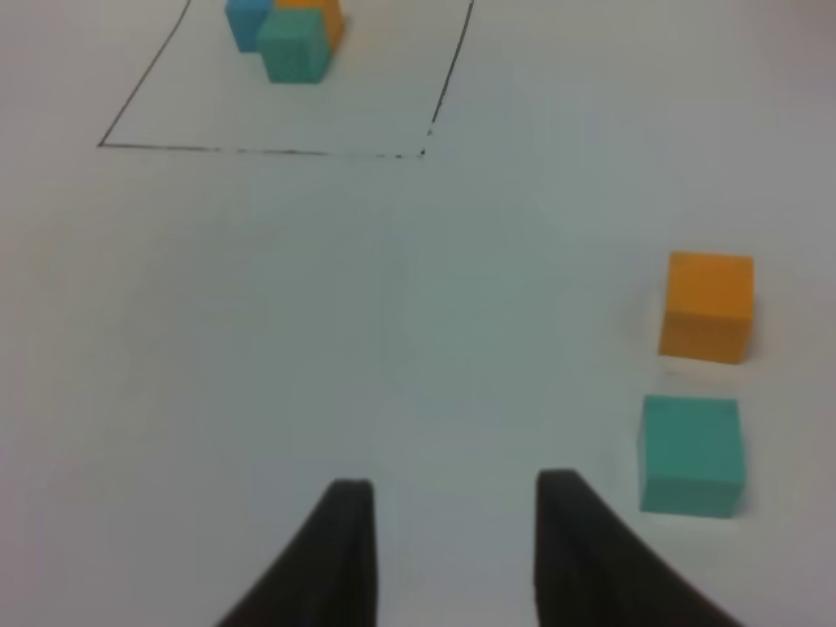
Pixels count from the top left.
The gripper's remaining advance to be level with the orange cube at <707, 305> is 257 mm.
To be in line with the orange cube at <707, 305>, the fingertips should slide 144 mm to the right.
